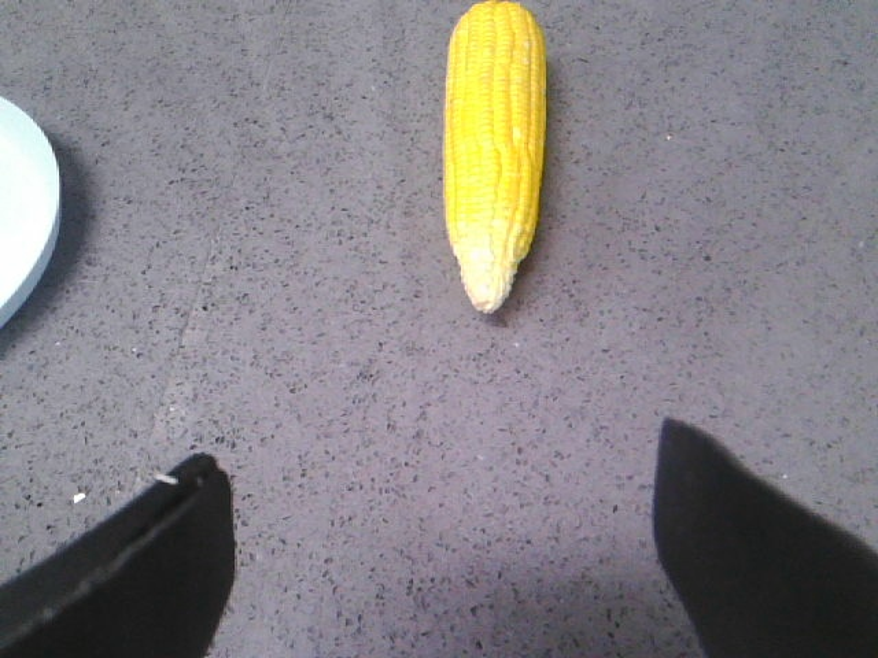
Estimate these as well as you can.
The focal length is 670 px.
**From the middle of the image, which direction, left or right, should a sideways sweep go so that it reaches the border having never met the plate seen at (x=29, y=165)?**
Right.

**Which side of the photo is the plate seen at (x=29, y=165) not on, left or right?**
Right.

